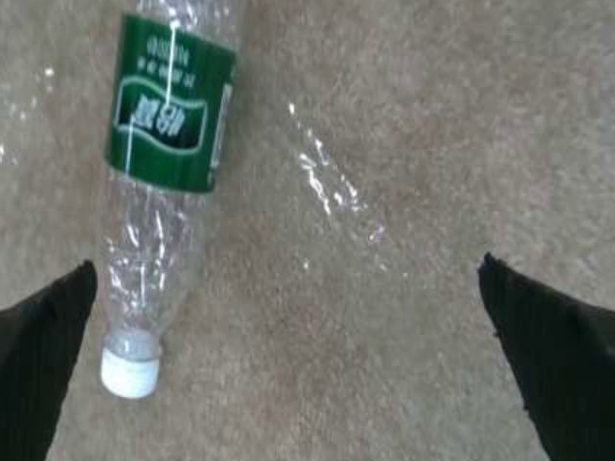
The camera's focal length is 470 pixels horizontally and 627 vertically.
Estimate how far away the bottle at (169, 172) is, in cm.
23.5
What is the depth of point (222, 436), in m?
0.279
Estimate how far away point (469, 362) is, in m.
0.234
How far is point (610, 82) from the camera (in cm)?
20.6
